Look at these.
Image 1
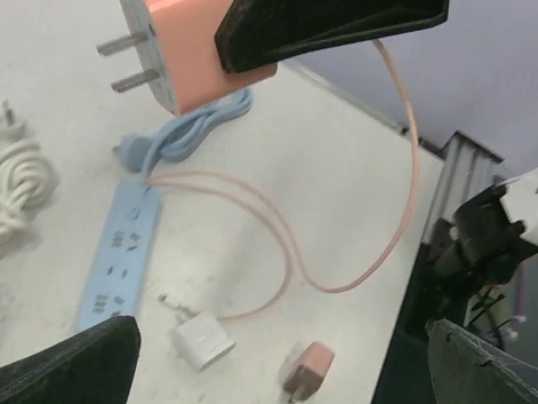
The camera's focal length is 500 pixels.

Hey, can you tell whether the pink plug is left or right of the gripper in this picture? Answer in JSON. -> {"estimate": "left"}
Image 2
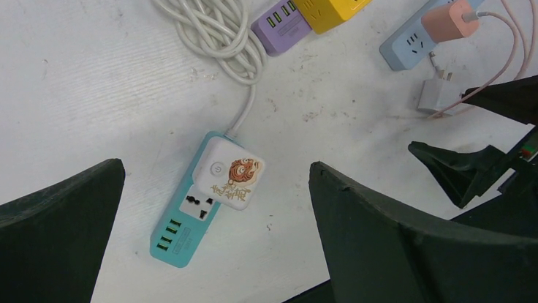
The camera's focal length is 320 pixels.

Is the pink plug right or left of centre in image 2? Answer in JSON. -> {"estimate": "right"}
